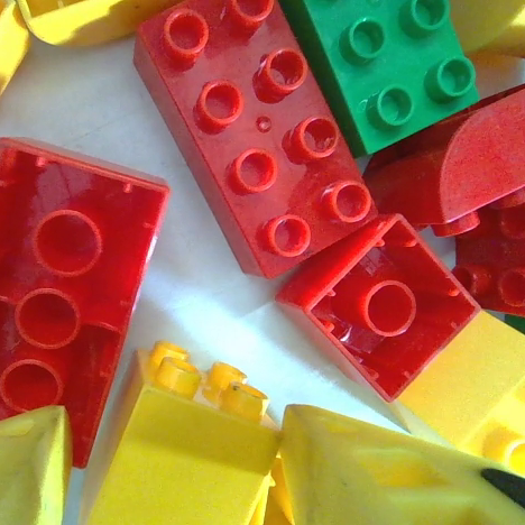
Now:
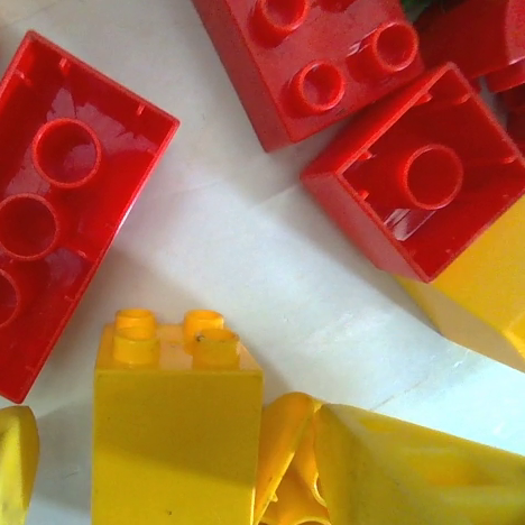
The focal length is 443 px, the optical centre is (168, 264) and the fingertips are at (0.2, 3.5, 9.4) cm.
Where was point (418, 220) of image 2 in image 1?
[379, 344]
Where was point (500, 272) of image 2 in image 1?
[453, 391]
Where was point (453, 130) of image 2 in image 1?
[405, 265]
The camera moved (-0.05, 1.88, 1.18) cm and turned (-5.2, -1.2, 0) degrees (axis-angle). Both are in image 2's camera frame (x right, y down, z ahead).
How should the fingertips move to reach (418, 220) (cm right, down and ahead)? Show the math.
Same point in image 1: (379, 344)
Lens distortion: small
With the camera's turn undone = (379, 344) rotated by (5.2, 1.2, 0) degrees = (388, 304)
Shift in y = 304 - 220 = 84 px
Pixels from centre = 304 - 264 = 40 px
Depth = (focal length · move down - pixels from centre · move ahead) / shift = (443 · 1.88 - 40 · 1.18) / 84 = (832.84 - 47.2) / 84 = 785.64 / 84 = 9.4 cm
Right of the camera = (x - centre x) · depth / focal length = (418 - 168) · 9.4 / 443 = 5.3 cm
Down from the camera = (y - centre y) · depth / focal length = (220 - 264) · 9.4 / 443 = -0.9 cm
Offset = (right, down, depth) - fingertips = (5.3, -0.9, 9.4) - (0.2, 3.5, 9.4) = (5.1, -4.4, 0.0) cm
If I closed now, would that point be between the fingertips? no
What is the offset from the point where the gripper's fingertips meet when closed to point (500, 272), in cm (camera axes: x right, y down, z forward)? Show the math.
Same point in image 1: (453, 391)
Lens distortion: small
With the camera's turn undone = (453, 391) rotated by (5.2, 1.2, 0) degrees = (460, 350)
Shift in y = 350 - 272 = 78 px
Pixels from centre = 350 - 264 = 86 px
Depth = (focal length · move down - pixels from centre · move ahead) / shift = (443 · 1.88 - 86 · 1.18) / 78 = (832.84 - 101.48) / 78 = 731.36 / 78 = 9.4 cm
Right of the camera = (x - centre x) · depth / focal length = (500 - 168) · 9.4 / 443 = 7.0 cm
Down from the camera = (y - centre y) · depth / focal length = (272 - 264) · 9.4 / 443 = 0.2 cm
Offset = (right, down, depth) - fingertips = (7.0, 0.2, 9.4) - (0.2, 3.5, 9.4) = (6.8, -3.3, 0.0) cm
If I closed now, would that point be between the fingertips? no
